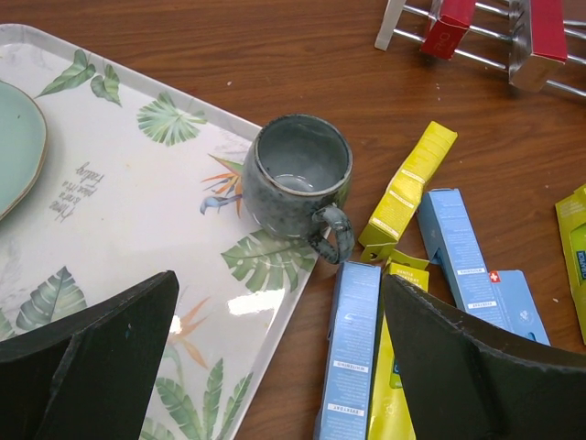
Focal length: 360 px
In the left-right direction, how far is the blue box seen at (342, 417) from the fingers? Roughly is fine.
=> 4 centimeters right
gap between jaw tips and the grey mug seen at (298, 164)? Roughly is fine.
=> 22 centimeters
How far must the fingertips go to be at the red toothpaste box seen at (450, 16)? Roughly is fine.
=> 42 centimeters
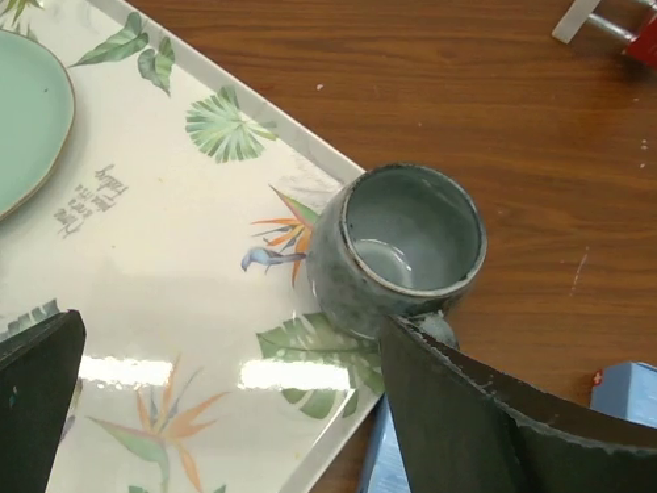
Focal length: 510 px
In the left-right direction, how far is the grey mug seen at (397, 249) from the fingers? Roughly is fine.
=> 10 centimeters right
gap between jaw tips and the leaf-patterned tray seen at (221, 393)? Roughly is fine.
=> 18 centimeters
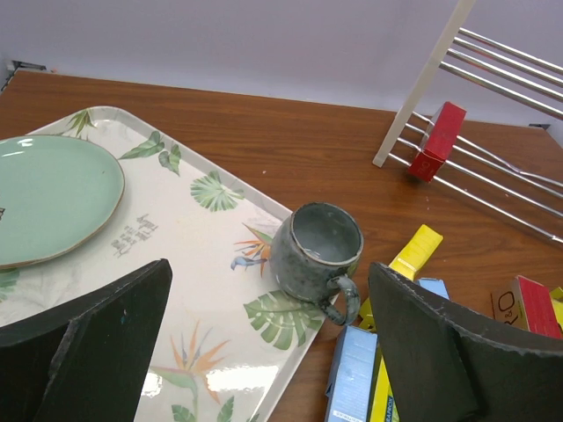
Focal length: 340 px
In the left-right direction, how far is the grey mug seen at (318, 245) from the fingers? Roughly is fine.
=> 5 centimeters right
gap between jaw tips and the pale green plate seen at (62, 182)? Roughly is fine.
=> 38 centimeters
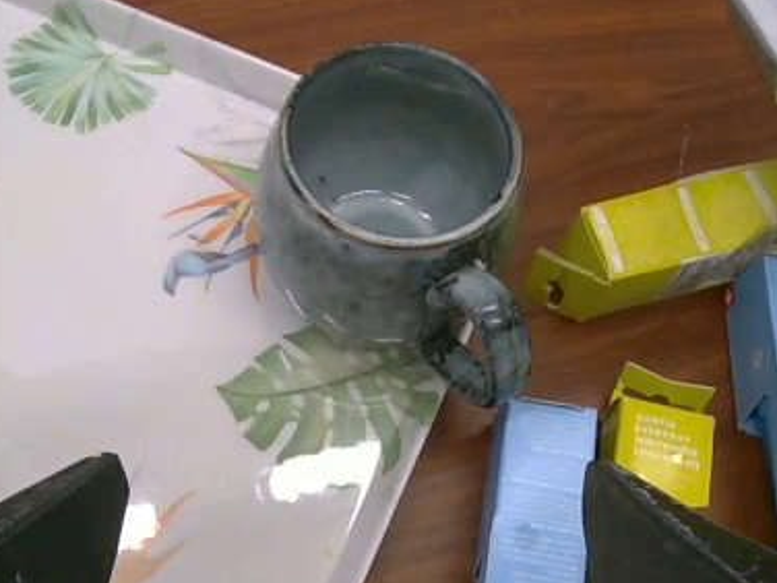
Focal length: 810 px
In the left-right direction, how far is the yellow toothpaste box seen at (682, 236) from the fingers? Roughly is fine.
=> 12 centimeters right
